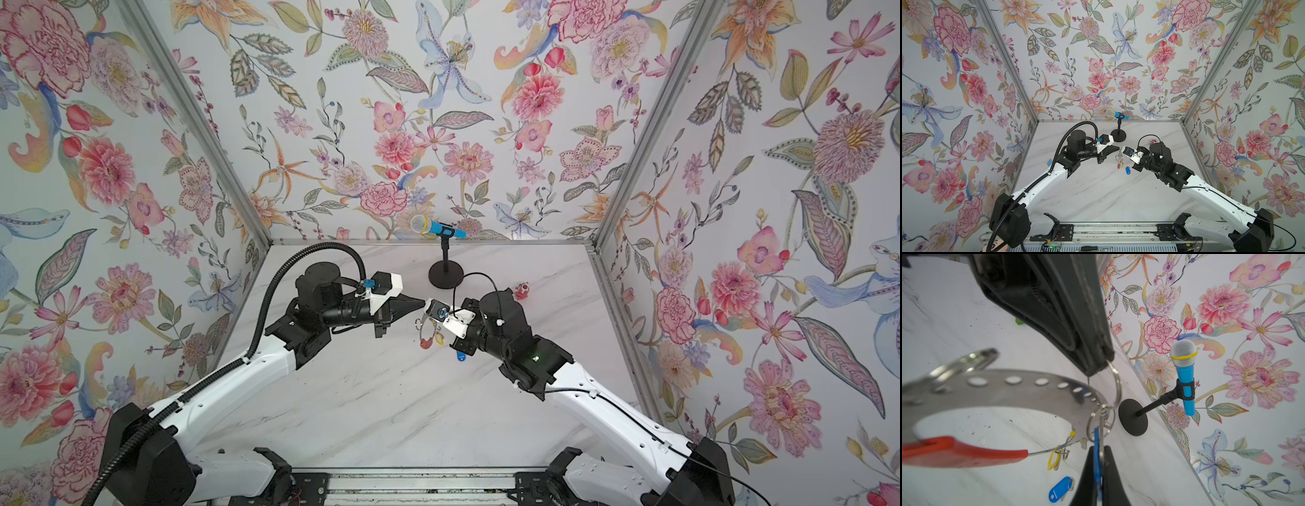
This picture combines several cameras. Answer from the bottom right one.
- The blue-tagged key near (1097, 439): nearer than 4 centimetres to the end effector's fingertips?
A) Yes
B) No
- A
